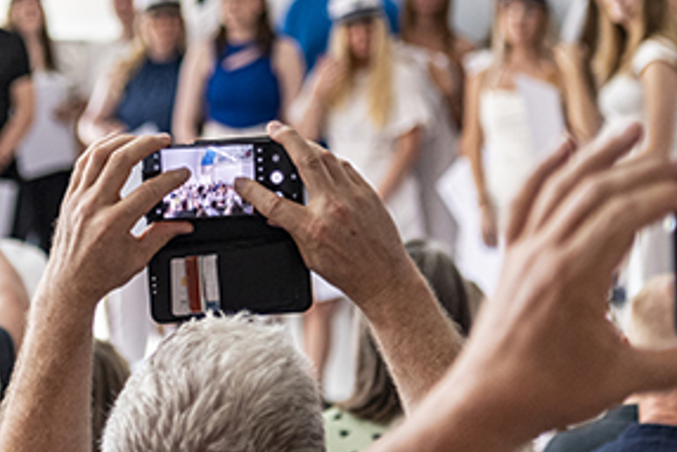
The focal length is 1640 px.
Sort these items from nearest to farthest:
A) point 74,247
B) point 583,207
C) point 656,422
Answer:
1. point 583,207
2. point 74,247
3. point 656,422

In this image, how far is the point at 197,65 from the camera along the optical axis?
6.42m

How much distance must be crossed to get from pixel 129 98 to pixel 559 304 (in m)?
5.96

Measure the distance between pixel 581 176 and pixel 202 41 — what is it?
5.86 m

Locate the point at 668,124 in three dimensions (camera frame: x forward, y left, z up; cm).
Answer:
(493, -99, 30)

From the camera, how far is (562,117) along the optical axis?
5.79 m

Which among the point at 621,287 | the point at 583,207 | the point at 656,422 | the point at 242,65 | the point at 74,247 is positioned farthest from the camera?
the point at 242,65

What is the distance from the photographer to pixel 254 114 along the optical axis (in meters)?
6.31

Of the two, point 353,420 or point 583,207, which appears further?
point 353,420

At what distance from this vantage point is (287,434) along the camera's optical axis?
3.94ft

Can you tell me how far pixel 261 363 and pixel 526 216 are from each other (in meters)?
0.44

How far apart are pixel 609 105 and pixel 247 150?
13.0 ft

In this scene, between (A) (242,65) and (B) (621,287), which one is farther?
(A) (242,65)

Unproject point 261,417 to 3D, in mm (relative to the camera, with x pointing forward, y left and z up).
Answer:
(1194, 56, -138)

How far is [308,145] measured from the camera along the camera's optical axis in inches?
53.3

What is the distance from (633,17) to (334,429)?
315cm

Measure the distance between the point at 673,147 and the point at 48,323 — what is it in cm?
403

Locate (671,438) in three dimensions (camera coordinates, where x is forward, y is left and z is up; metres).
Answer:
(2.15, -0.43, -0.28)

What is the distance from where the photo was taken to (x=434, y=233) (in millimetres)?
6534

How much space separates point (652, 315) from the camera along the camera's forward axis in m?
2.53

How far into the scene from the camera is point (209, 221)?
142cm

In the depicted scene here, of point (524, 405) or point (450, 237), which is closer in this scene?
point (524, 405)

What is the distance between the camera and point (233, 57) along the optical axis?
639cm
